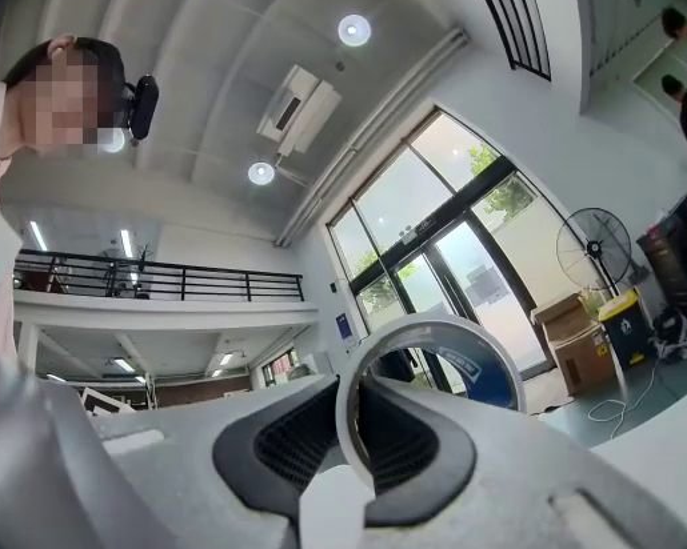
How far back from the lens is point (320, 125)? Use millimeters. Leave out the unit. 3321
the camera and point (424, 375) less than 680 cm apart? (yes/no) yes
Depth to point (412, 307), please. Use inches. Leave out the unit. 122.0
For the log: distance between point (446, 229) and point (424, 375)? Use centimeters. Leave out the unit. 222.3
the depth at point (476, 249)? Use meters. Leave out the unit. 2.426
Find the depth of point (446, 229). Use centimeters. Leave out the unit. 275.9
